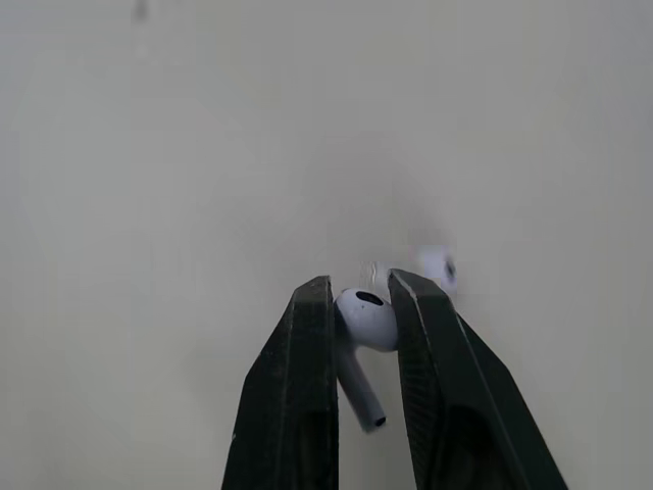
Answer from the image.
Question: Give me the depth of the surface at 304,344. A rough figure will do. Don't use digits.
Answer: seven centimetres

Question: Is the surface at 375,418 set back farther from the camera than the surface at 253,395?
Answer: yes

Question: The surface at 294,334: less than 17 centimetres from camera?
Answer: yes

